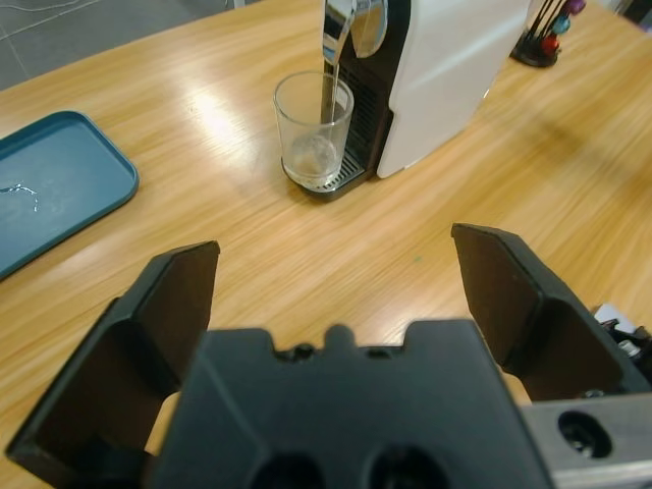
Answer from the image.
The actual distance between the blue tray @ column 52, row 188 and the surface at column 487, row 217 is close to 50.2 centimetres.
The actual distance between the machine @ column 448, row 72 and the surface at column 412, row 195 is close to 13.3 centimetres.
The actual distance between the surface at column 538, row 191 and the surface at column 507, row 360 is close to 40.8 centimetres.
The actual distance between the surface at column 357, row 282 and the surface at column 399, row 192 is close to 13.7 centimetres.
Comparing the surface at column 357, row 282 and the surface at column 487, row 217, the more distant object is the surface at column 487, row 217.
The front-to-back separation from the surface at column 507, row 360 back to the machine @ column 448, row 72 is 19.8 centimetres.
